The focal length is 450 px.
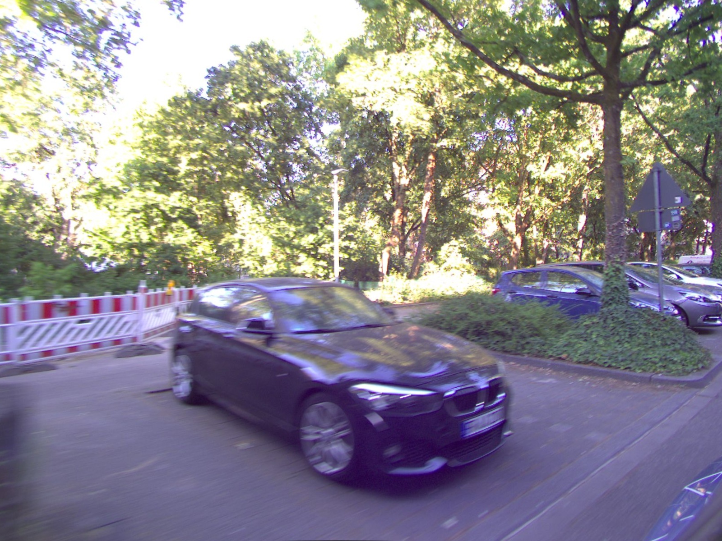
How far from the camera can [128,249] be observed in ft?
43.0

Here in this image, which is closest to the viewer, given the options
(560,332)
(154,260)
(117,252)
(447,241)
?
(560,332)

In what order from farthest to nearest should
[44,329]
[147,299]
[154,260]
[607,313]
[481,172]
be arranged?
[481,172]
[154,260]
[44,329]
[147,299]
[607,313]

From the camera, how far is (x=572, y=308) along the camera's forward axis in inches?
366

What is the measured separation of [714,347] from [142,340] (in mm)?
10461

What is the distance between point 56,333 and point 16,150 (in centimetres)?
3376

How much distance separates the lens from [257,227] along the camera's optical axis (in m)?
16.1

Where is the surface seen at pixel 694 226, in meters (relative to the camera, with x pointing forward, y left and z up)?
(49.88, -35.67, 4.59)

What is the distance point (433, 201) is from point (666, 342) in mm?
19057

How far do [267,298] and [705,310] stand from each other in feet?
33.1

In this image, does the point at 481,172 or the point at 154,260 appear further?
the point at 481,172

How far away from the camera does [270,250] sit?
16631mm

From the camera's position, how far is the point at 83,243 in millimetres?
15113

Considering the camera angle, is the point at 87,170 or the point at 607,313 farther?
the point at 87,170

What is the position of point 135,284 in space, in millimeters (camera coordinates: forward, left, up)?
(11304, 5848, -334)

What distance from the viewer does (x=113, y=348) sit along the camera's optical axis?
9119mm

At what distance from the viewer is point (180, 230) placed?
13.6 m

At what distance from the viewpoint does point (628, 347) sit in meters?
6.56

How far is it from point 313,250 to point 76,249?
745 cm

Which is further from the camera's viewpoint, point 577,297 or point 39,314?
point 577,297

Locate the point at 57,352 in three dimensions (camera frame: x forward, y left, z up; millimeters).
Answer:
(7121, 4979, -1292)

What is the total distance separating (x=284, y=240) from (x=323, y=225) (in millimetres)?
1738

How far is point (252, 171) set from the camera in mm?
16639
